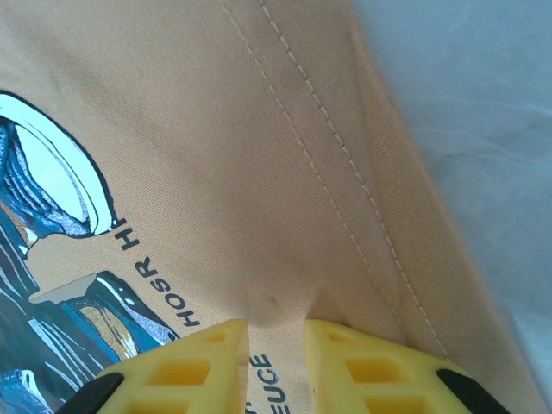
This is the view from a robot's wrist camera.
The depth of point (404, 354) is 69 mm.
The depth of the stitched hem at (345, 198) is 70 mm.
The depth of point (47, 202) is 112 mm.
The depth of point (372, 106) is 60 mm.
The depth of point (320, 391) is 72 mm.
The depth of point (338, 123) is 64 mm.
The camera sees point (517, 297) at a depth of 65 mm.
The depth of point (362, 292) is 78 mm.
